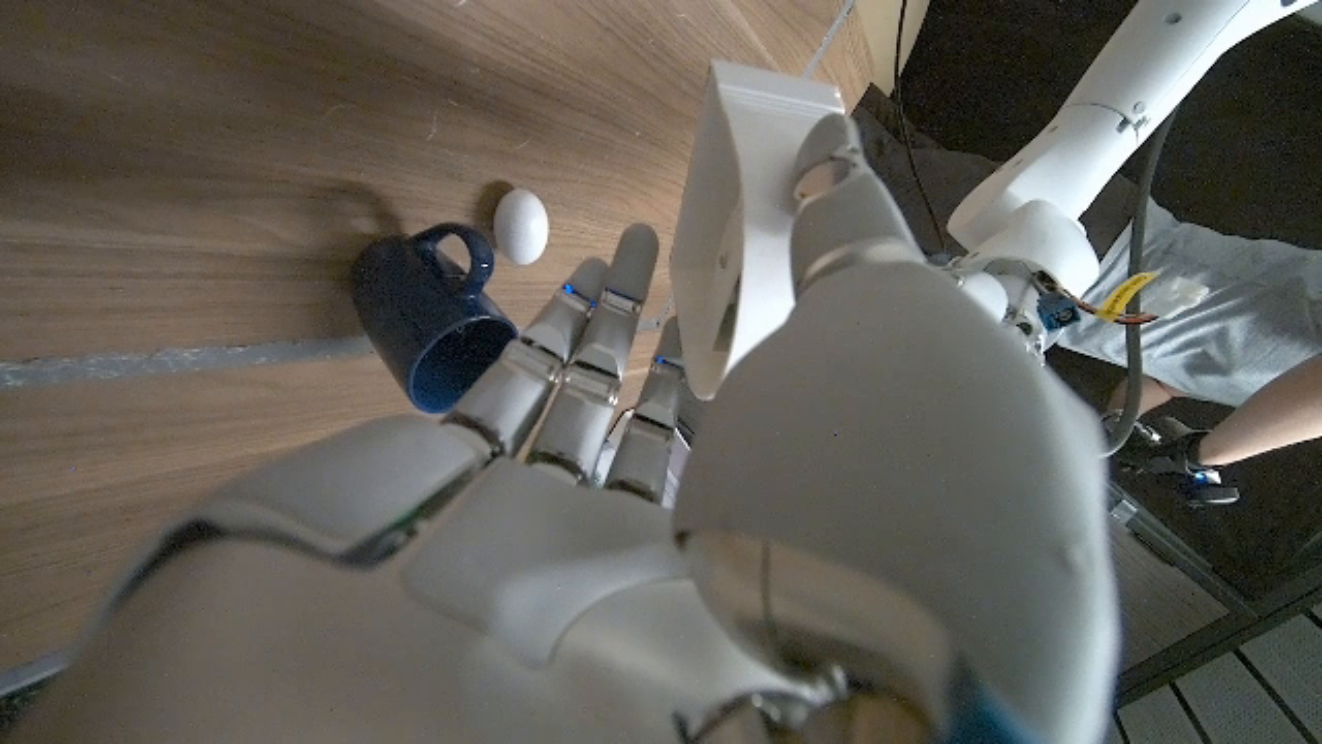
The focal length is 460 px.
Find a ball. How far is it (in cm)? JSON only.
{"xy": [523, 220], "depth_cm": 37.8}
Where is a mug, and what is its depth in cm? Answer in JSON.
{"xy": [430, 313], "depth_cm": 29.6}
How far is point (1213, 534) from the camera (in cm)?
162.3
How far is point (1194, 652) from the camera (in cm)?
170.5
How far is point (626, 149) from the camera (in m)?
0.46
